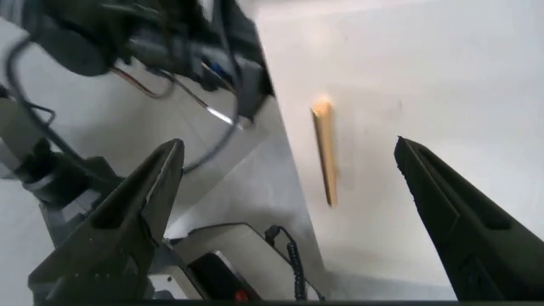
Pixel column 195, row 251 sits 68.9 centimeters from the camera.
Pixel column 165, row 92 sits 75.0 centimeters from the camera.
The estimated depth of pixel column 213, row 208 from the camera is 102.7 centimeters.
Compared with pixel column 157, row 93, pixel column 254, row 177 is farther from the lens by 28.2 centimeters.
